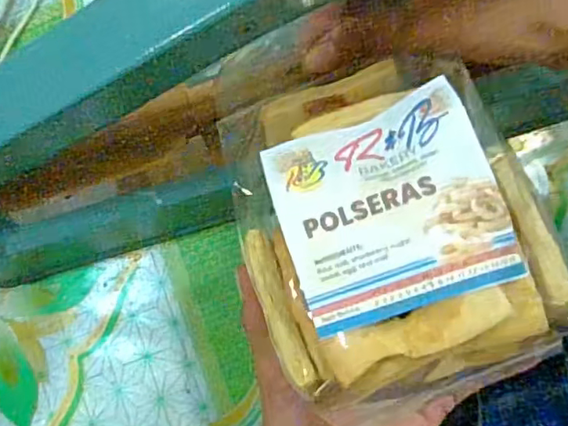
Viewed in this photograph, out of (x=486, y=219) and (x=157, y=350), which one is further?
(x=157, y=350)

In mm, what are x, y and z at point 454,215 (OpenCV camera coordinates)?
(51, 1, 178)

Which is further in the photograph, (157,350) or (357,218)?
(157,350)

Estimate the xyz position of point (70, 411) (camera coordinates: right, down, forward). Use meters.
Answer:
(-0.126, 0.118, 0.325)

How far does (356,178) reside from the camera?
188mm

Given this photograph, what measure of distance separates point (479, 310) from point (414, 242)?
0.088ft

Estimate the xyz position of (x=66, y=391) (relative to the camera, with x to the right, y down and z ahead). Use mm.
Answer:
(-130, 107, 327)

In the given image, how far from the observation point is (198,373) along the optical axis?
0.326 metres

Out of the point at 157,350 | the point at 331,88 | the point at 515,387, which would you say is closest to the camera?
the point at 331,88

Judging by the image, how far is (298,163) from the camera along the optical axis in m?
0.198

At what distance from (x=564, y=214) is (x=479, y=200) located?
17.5 centimetres

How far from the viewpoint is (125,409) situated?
0.324 m

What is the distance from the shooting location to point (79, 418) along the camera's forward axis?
323mm

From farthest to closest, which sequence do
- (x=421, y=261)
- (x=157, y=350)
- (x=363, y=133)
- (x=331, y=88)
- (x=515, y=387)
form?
(x=515, y=387), (x=157, y=350), (x=331, y=88), (x=363, y=133), (x=421, y=261)

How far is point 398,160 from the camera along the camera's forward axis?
18.8 centimetres

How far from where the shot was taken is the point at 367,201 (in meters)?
0.183

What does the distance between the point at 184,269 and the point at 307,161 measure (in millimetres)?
156

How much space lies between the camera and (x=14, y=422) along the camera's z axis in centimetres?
32.6

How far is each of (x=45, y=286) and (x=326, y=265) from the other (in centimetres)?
22.2

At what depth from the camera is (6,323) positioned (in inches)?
13.20

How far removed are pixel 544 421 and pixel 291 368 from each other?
28.3cm

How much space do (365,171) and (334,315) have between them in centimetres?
4.8

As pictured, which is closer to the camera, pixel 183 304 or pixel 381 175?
pixel 381 175
